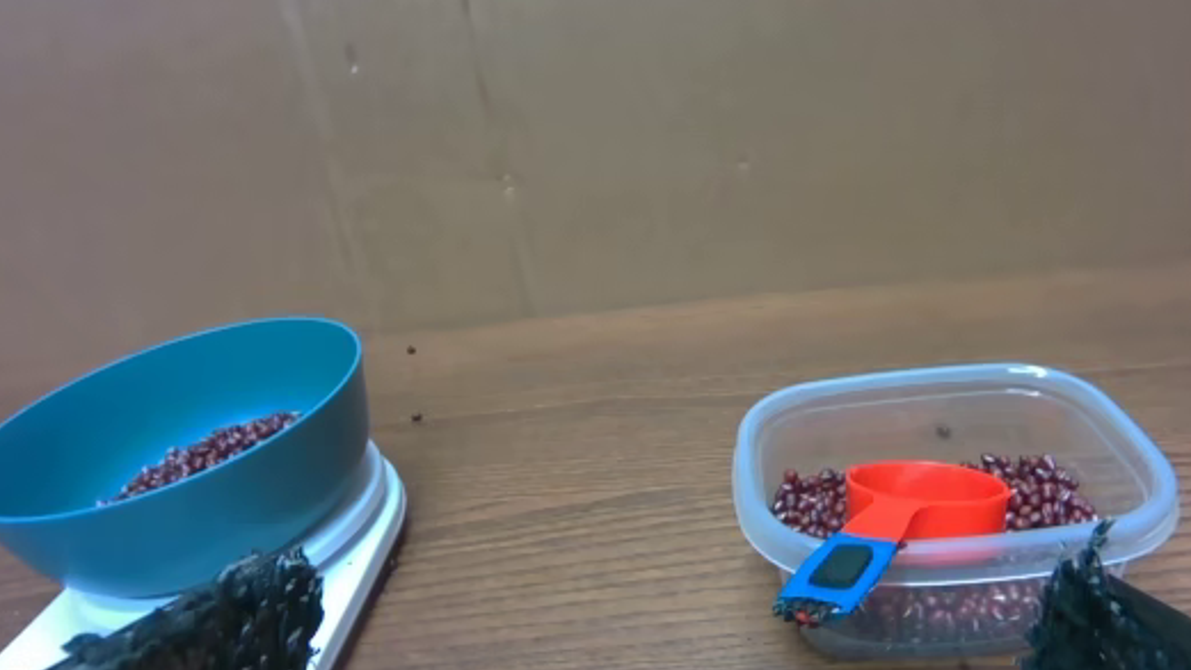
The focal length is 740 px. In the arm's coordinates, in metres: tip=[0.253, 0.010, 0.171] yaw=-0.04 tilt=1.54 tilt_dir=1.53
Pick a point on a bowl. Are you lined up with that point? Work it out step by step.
Bowl: pixel (170, 453)
Where the gripper would land if lowered vertically: below the image
Offset right in the image ≈ -0.297 m
Offset up in the image ≈ 0.254 m
Image right, in the arm's axes = (cos(yaw), sin(yaw)) = (cos(-0.04), sin(-0.04)) = (0.999, -0.040)
Image up, in the arm's axes = (-sin(yaw), cos(yaw)) = (0.040, 0.999)
Move = offset right × image right + offset up × image up = -0.297 × (0.999, -0.040) + 0.254 × (0.040, 0.999) = (-0.287, 0.266) m
Target = tip + move = (0.253, 0.010) + (-0.287, 0.266) = (-0.034, 0.276) m
Distance to move = √((-0.287)² + 0.266²) = 0.391 m
Lined up (within 0.02 m)? 0.391 ≥ 0.02, so no
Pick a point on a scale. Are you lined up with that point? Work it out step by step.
Scale: pixel (350, 545)
Where the gripper would land if lowered vertically: below the image
Offset right in the image ≈ -0.181 m
Offset up in the image ≈ 0.200 m
Image right, in the arm's axes = (cos(yaw), sin(yaw)) = (cos(-0.04), sin(-0.04)) = (0.999, -0.040)
Image up, in the arm's axes = (-sin(yaw), cos(yaw)) = (0.040, 0.999)
Move = offset right × image right + offset up × image up = -0.181 × (0.999, -0.040) + 0.200 × (0.040, 0.999) = (-0.173, 0.207) m
Target = tip + move = (0.253, 0.010) + (-0.173, 0.207) = (0.080, 0.217) m
Distance to move = √((-0.173)² + 0.207²) = 0.270 m
Lined up (within 0.02 m)? 0.270 ≥ 0.02, so no
